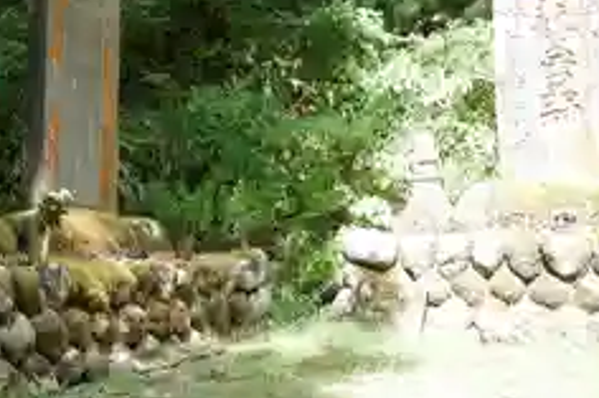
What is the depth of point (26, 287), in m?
5.805
